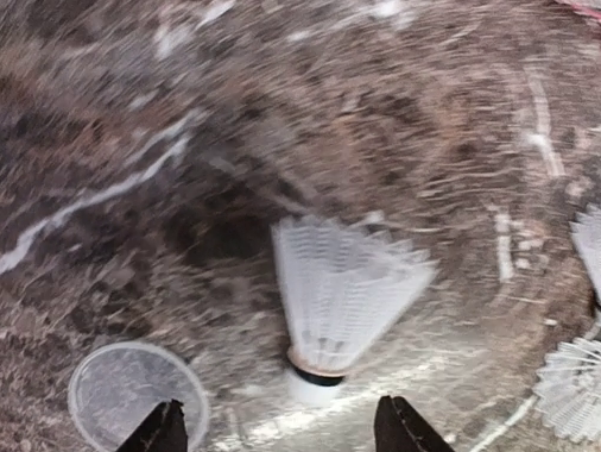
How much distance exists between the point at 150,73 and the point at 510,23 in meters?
0.209

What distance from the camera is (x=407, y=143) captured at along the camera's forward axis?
7.61 inches

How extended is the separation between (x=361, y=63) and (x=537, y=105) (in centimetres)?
11.7

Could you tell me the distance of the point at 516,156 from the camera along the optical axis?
0.683 feet

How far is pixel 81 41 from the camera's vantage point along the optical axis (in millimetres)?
159

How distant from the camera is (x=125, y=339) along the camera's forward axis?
0.555 ft

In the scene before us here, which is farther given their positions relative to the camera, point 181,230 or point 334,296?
point 181,230

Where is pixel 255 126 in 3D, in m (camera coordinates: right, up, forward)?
(-0.020, 0.044, 0.178)

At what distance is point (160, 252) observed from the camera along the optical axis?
17.1 cm

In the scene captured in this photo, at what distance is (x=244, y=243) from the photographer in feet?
0.587

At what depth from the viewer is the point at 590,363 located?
0.232 m

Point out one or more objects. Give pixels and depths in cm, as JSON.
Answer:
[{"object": "shuttlecock", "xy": [341, 302], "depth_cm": 14.6}]

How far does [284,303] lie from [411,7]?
166mm

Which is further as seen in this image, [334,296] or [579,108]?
[579,108]

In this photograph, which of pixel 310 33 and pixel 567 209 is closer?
pixel 310 33

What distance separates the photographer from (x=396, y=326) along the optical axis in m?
0.196

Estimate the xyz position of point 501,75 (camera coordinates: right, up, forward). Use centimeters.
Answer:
(11.8, 8.4, 20.5)

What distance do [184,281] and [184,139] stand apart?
2.46 inches
